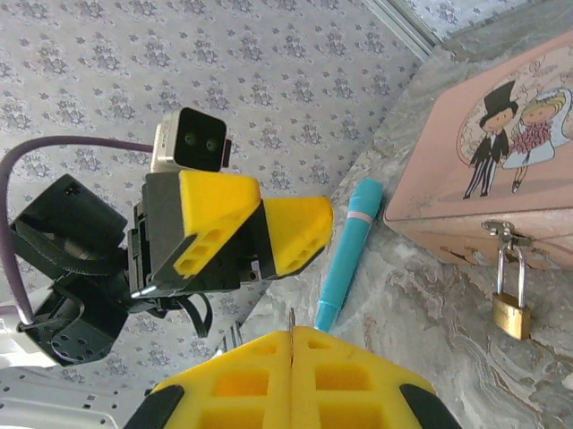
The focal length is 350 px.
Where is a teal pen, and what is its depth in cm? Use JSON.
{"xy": [349, 250], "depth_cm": 49.6}
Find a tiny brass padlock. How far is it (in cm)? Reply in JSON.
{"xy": [511, 315], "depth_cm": 25.9}
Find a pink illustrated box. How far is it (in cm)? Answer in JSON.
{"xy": [501, 170], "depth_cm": 25.9}
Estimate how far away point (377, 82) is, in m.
0.743
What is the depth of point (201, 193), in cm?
16.8
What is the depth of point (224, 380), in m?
0.071
